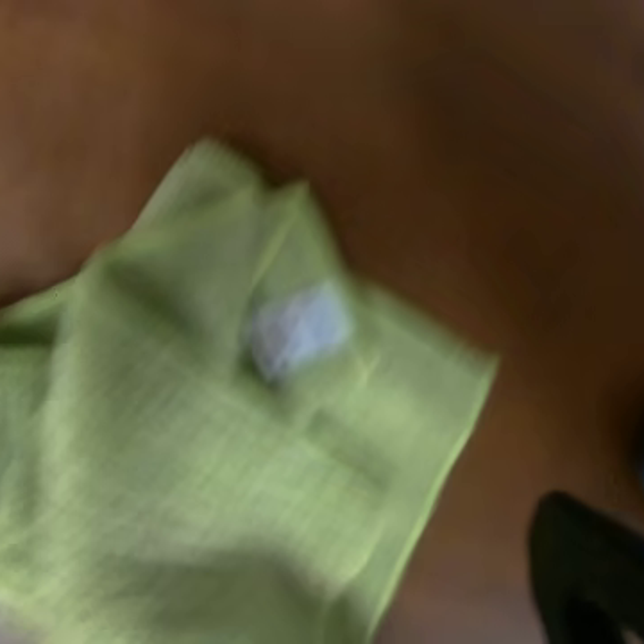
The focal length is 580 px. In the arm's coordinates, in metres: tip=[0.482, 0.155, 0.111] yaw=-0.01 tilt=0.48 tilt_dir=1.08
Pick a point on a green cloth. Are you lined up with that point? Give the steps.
Green cloth: pixel (203, 453)
Where the gripper would land: (172, 417)
Error right in the picture ≈ 0.011 m
Error up in the picture ≈ -0.013 m
Picture right, in the arm's axes = (cos(yaw), sin(yaw)) = (cos(-0.01), sin(-0.01)) = (1.000, -0.010)
Picture up, in the arm's axes = (-sin(yaw), cos(yaw)) = (0.010, 1.000)
Move = error right × picture right + error up × picture up = 0.011 × (1.000, -0.010) + (-0.013) × (0.010, 1.000) = (0.011, -0.013) m
Target = tip + move = (0.482, 0.155) + (0.011, -0.013) = (0.493, 0.142) m
Length of the move = √(0.011² + (-0.013)²) = 0.017 m
Lined up (within 0.02 m)? 0.017 < 0.02, so yes
